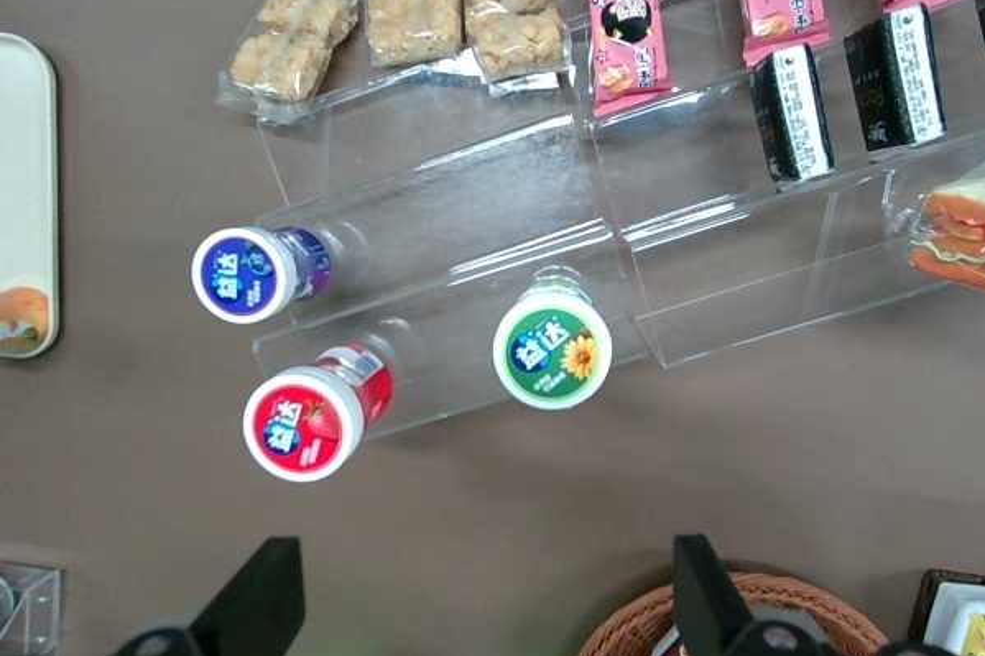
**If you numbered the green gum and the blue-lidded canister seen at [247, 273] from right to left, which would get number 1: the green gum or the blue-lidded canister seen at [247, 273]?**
the green gum

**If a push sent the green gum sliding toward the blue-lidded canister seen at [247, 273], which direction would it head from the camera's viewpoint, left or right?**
left

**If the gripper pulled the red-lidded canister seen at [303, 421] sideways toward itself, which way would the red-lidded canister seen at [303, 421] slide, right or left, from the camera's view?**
right

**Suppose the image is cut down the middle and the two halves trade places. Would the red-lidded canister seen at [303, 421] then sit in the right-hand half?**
yes

